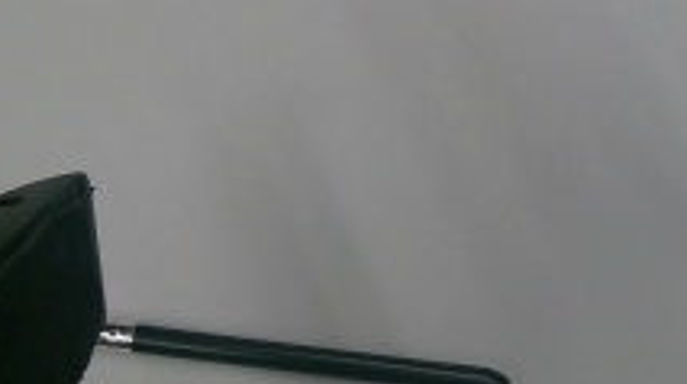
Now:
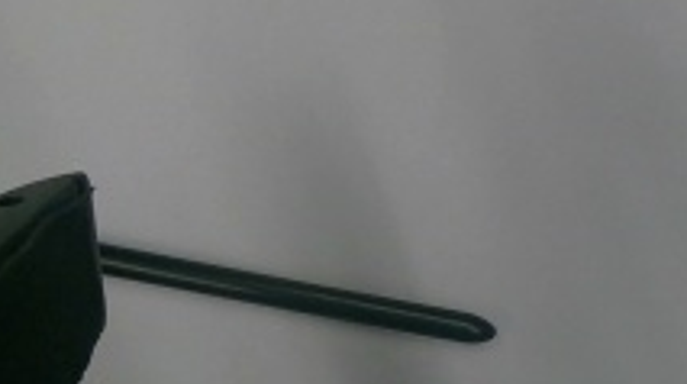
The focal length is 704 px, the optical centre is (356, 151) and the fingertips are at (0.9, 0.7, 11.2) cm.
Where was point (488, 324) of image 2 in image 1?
[501, 375]
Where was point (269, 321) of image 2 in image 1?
out of view
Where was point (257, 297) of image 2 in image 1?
[256, 361]
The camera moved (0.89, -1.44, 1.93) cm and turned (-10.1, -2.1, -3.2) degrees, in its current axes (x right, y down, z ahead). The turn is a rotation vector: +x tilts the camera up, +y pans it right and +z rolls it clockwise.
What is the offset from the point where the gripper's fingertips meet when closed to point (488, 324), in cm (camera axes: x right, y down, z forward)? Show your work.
Match in image 1: (501, 375)
Lens distortion: small
Without the rotation = (501, 375) rotated by (10.1, 2.1, 3.2) degrees = (513, 254)
Shift in y = 254 - 324 = -70 px
Pixels from centre = 254 - 151 = 103 px
Depth = (focal length * move down - pixels from centre * move ahead) / shift = (704 * (-1.44) - 103 * 1.93) / (-70) = (-1013.76 - 198.79) / (-70) = -1212.55 / (-70) = 17.3 cm
Right of the camera = (x - centre x) * depth / focal length = (488 - 356) * 17.3 / 704 = 3.2 cm
Down from the camera = (y - centre y) * depth / focal length = (324 - 151) * 17.3 / 704 = 4.3 cm
Offset = (right, down, depth) - fingertips = (3.2, 4.3, 17.3) - (0.9, 0.7, 11.2) = (2.3, 3.6, 6.1) cm
If I closed now, would that point be between the fingertips? no
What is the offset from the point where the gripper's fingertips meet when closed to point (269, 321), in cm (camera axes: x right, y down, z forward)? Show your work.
Match in image 1: out of view, so can't triangulate
Estimated depth ≈ 17.5 cm
Right of the camera = (x - centre x) * depth / focal length = (269 - 356) * 17.5 / 704 = -2.2 cm
Down from the camera = (y - centre y) * depth / focal length = (321 - 151) * 17.5 / 704 = 4.2 cm
Offset = (right, down, depth) - fingertips = (-2.2, 4.2, 17.5) - (0.9, 0.7, 11.2) = (-3.1, 3.5, 6.3) cm
If I closed now, would that point be between the fingertips? no
